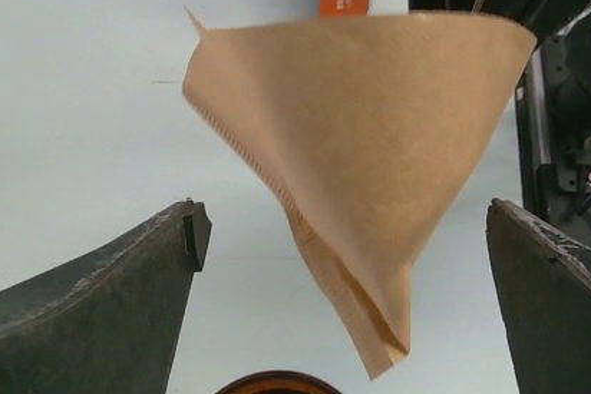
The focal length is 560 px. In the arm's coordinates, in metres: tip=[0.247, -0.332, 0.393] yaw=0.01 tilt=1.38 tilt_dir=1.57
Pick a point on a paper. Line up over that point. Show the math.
Paper: pixel (363, 116)
Where the gripper would land: (340, 212)
Offset right in the image ≈ 0.006 m
Offset up in the image ≈ 0.012 m
Image right, in the arm's axes = (cos(yaw), sin(yaw)) = (cos(0.01), sin(0.01)) = (1.000, 0.010)
Image up, in the arm's axes = (-sin(yaw), cos(yaw)) = (-0.010, 1.000)
Move = offset right × image right + offset up × image up = 0.006 × (1.000, 0.010) + 0.012 × (-0.010, 1.000) = (0.006, 0.012) m
Goal = tip + move = (0.247, -0.332) + (0.006, 0.012) = (0.253, -0.320) m
Distance to move = √(0.006² + 0.012²) = 0.013 m
Lined up before moving (within 0.02 m)? 0.013 < 0.02, so yes
